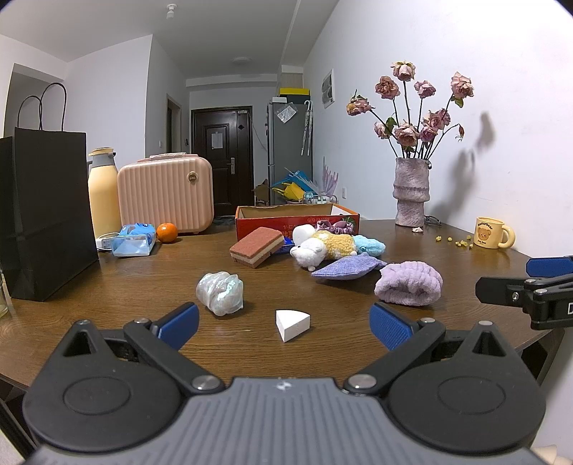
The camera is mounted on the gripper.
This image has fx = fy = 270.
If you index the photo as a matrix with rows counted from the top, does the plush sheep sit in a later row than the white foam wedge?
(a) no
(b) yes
a
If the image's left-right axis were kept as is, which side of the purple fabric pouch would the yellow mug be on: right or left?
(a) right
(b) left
a
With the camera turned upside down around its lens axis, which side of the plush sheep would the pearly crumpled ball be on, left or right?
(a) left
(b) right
b
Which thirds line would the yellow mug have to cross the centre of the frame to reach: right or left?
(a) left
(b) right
a
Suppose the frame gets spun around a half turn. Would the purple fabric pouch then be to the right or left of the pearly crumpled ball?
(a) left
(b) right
a
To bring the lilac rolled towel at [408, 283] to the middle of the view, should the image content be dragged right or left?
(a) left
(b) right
a
